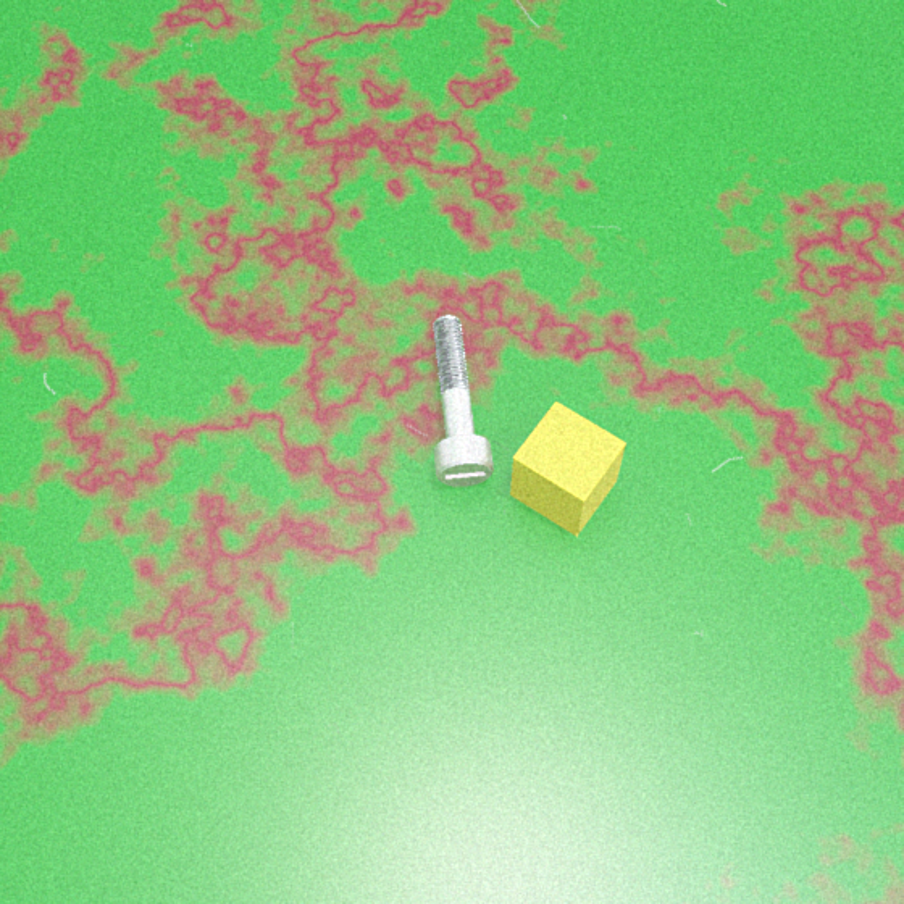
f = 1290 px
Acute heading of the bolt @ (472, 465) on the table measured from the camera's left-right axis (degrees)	84
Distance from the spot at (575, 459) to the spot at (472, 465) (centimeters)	3.4
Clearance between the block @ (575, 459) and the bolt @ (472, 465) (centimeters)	0.7
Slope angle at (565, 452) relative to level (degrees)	0
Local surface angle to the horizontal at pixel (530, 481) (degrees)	90
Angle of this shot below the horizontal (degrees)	62
